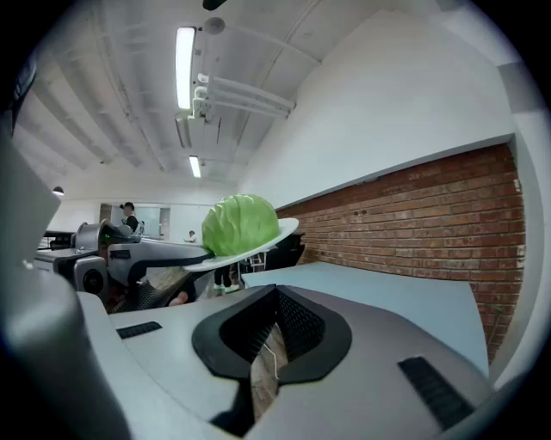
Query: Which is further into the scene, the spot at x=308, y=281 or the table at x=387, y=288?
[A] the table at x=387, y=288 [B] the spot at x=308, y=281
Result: B
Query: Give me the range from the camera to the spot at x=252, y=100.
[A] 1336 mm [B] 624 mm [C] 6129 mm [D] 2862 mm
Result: A
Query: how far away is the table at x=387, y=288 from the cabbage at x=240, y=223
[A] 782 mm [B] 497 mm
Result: A
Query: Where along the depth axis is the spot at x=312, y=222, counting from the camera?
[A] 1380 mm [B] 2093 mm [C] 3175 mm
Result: A
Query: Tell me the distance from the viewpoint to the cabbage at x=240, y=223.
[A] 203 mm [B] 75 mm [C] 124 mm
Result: C
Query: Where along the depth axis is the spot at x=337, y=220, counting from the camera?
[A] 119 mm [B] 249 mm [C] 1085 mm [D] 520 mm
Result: C
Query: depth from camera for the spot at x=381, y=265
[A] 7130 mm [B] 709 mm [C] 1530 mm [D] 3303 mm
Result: B
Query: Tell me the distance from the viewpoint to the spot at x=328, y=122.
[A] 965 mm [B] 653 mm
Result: A
